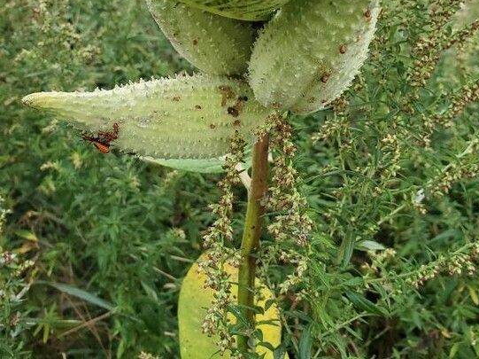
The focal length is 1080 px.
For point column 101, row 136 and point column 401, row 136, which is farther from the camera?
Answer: point column 401, row 136
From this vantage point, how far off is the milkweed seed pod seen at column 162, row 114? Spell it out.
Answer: forty-four centimetres
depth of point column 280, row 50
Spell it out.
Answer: forty-three centimetres
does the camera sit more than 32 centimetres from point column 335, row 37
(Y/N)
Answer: Y
